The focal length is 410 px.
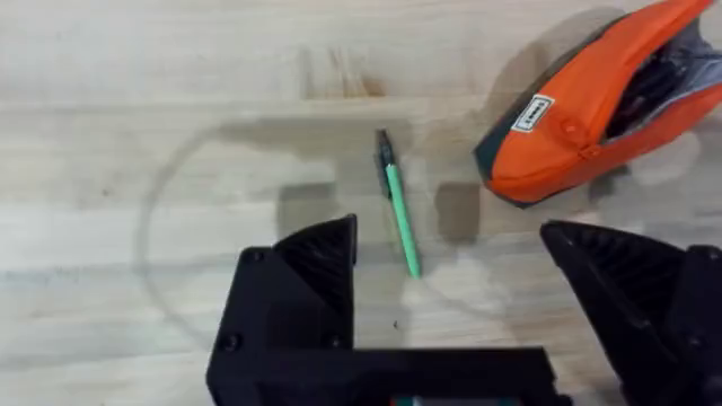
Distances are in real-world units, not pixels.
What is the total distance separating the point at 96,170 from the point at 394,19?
0.984 ft

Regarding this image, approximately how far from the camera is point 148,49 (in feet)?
1.175

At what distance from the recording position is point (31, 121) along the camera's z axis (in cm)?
34.8

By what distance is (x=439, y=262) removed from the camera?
1.328 feet

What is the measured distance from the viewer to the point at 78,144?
35.4 cm

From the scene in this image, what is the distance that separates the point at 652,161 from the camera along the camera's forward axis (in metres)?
0.429

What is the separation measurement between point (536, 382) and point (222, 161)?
0.329 metres

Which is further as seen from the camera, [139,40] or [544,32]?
[544,32]

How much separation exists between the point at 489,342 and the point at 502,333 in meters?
0.017

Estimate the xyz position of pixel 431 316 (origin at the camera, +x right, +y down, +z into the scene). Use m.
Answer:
(0.073, 0.108, 0.407)

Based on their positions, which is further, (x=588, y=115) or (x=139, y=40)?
(x=139, y=40)

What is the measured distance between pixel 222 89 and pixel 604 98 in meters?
0.318

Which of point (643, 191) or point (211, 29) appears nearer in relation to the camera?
point (211, 29)

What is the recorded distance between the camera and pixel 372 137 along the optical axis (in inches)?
15.29

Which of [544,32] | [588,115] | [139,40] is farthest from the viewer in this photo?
[544,32]

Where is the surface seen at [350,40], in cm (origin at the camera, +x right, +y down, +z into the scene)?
(-0.7, -15.5, 38.1)

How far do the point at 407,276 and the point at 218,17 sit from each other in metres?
0.295

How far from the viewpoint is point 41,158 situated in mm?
350

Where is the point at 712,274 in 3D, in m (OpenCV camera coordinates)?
(0.129, 0.024, 0.150)

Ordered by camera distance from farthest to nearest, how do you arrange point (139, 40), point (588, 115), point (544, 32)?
point (544, 32), point (139, 40), point (588, 115)

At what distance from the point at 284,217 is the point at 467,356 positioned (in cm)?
29.7

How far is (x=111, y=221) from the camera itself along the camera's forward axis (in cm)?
36.1

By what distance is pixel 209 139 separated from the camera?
368 mm
